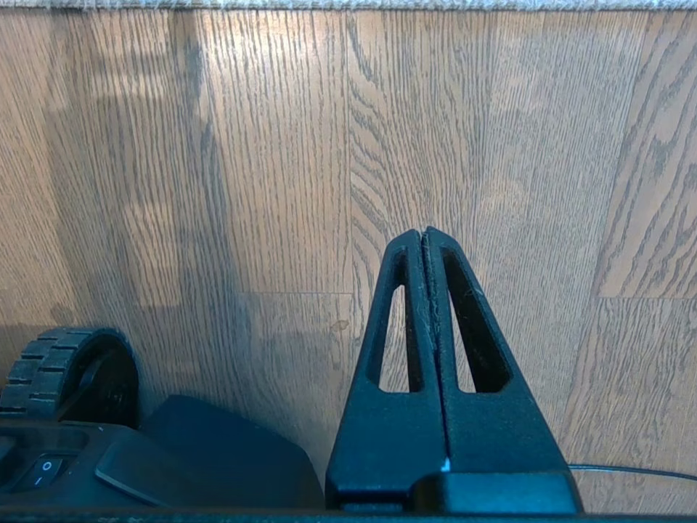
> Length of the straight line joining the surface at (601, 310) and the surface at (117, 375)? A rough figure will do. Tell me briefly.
That's roughly 0.52 m.
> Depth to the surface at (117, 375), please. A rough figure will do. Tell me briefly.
0.52 m or so.
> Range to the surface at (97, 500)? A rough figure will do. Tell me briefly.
Approximately 0.32 m.
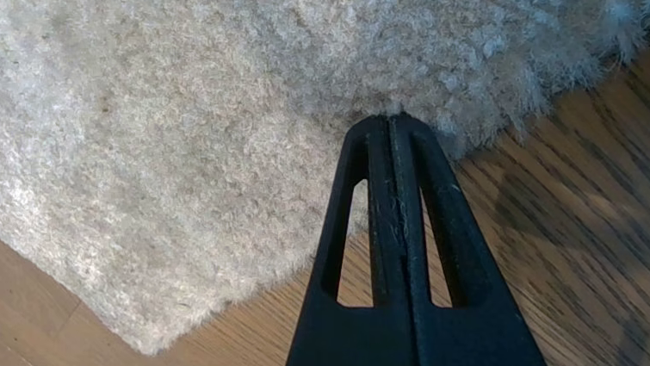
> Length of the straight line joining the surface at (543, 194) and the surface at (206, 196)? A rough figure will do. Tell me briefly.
That's roughly 0.11 m.
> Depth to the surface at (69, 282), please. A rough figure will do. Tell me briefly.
0.30 m or so.
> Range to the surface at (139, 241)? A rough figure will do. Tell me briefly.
Approximately 0.23 m.
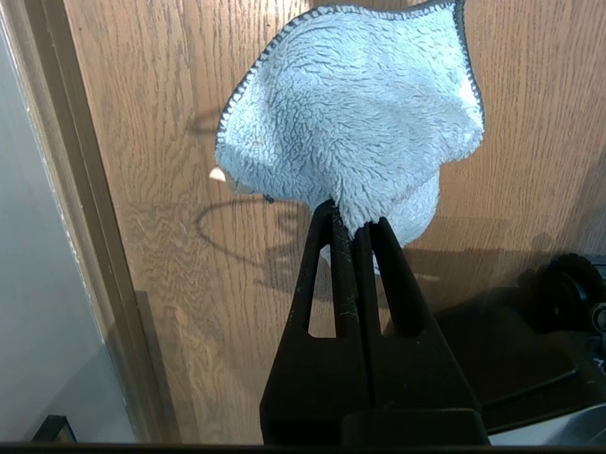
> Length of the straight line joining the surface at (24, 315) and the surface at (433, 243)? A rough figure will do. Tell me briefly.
That's roughly 0.46 m.
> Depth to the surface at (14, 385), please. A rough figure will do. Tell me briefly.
0.39 m or so.
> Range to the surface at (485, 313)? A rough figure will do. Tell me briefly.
Approximately 0.53 m.
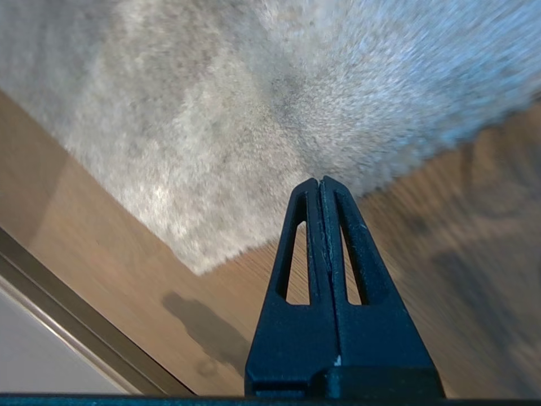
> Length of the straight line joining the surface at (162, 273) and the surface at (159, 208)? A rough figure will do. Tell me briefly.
That's roughly 0.15 m.
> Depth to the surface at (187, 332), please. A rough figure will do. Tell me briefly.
0.57 m or so.
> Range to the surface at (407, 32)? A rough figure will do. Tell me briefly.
Approximately 0.17 m.
